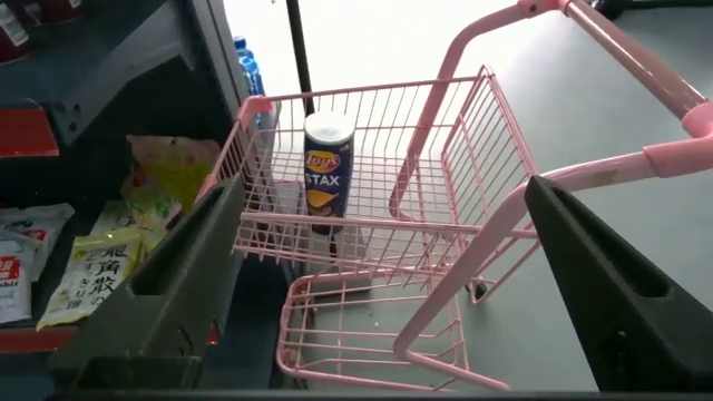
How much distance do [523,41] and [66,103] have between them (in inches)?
96.32

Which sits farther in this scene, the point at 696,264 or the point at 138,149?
the point at 696,264

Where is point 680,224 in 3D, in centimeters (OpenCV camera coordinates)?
(112.4, 7.9, 124.7)

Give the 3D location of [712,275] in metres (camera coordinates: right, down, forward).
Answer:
(1.119, 0.232, 1.132)

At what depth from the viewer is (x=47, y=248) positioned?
0.663 meters

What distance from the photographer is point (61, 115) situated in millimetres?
296

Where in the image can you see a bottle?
(247, 65)

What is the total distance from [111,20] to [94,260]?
41.6cm

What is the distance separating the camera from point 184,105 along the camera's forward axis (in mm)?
573

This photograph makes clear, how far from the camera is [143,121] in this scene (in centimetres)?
59.4

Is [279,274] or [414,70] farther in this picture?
[414,70]

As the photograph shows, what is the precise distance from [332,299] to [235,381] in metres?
0.358

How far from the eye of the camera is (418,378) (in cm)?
95.4

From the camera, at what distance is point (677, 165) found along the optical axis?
0.965ft

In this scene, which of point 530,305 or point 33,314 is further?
point 530,305

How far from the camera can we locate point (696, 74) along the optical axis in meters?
1.842

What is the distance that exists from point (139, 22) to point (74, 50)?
0.078 metres

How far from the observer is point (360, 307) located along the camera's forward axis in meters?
1.081
